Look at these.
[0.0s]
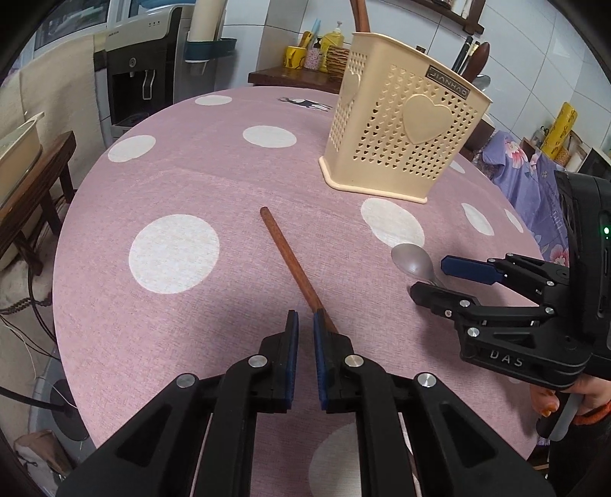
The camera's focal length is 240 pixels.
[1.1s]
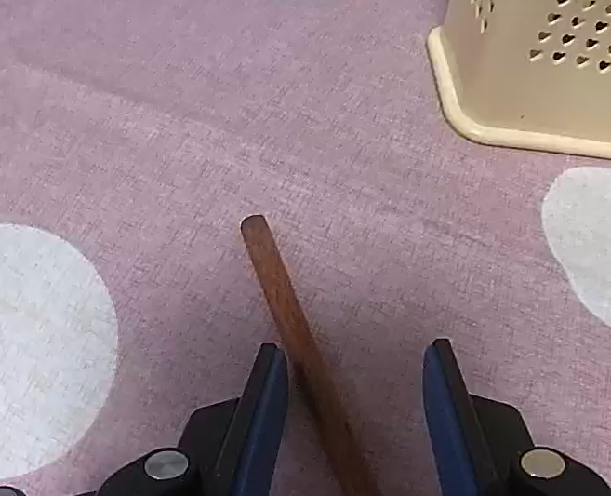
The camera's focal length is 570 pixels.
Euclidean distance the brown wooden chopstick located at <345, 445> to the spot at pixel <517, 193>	0.098 m
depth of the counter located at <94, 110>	0.171 m
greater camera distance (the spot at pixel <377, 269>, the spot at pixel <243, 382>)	the spot at pixel <377, 269>
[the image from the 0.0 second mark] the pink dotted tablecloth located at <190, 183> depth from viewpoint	0.188 m
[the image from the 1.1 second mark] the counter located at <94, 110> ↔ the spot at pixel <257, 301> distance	0.084 m
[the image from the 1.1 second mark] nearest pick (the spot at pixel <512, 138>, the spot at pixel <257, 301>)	the spot at pixel <257, 301>
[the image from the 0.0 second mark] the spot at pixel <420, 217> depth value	0.232 m
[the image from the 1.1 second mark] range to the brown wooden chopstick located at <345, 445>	0.126 m
